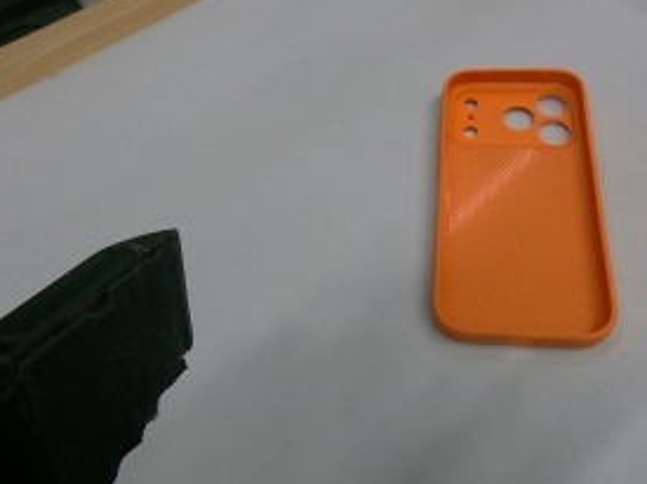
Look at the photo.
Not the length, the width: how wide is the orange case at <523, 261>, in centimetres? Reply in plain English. The orange case at <523, 261> is roughly 7.7 centimetres across.
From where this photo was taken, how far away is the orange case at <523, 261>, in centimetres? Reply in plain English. The orange case at <523, 261> lies at roughly 23.1 centimetres from the camera.
